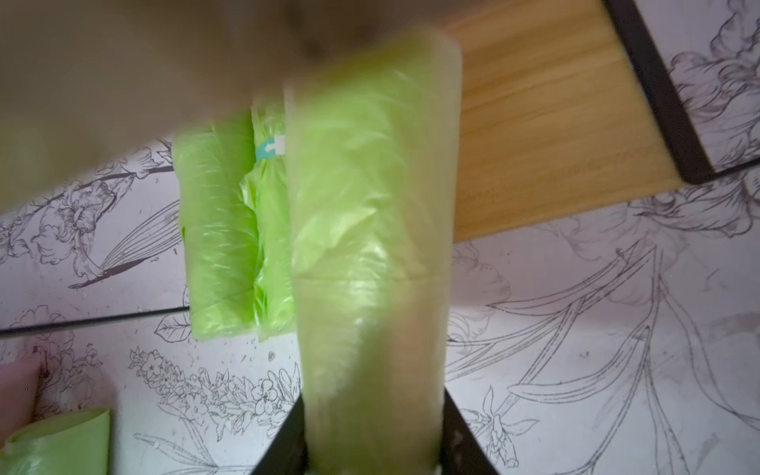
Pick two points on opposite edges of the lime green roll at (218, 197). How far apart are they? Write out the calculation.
True size ~ 11.6 cm
Edges: (211, 122), (232, 335)
Size in the image = sqrt((232 - 211)**2 + (335 - 122)**2) = 214 px
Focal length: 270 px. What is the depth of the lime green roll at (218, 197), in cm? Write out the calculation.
Depth = focal length * true size / size in the image = 270 * 11.6 / 214 = 14.6 cm
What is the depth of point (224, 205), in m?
0.149
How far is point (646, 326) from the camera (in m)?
0.143
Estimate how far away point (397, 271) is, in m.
0.060
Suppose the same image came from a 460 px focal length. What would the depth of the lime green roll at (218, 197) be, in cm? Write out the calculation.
Depth = focal length * true size / size in the image = 460 * 11.6 / 214 = 24.9 cm
